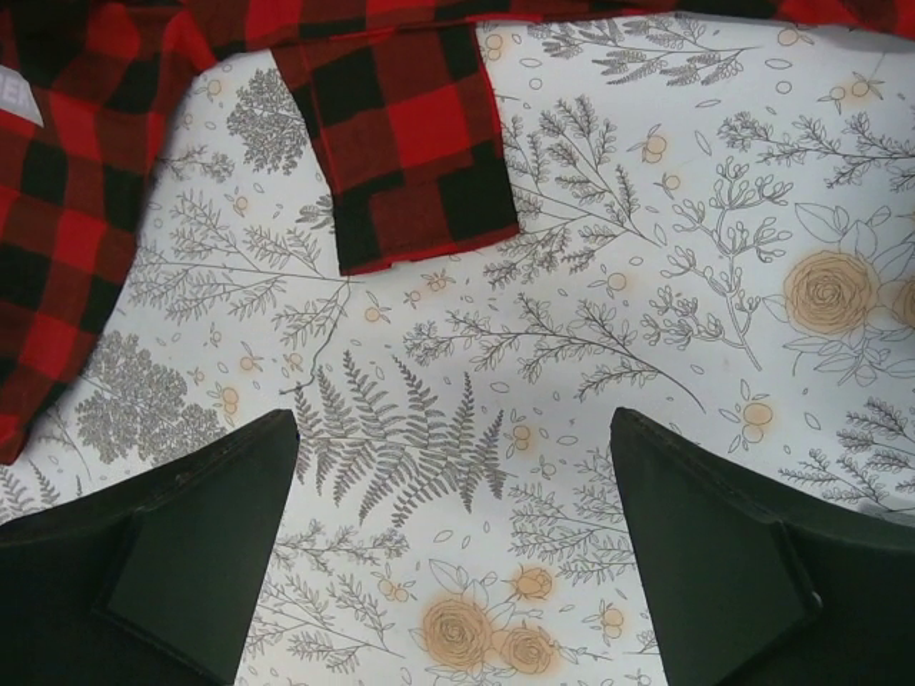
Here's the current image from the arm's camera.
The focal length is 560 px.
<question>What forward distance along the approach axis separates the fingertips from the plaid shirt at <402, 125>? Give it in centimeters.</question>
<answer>roughly 20.6 cm</answer>
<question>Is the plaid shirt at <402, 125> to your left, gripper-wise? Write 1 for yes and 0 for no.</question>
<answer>1</answer>
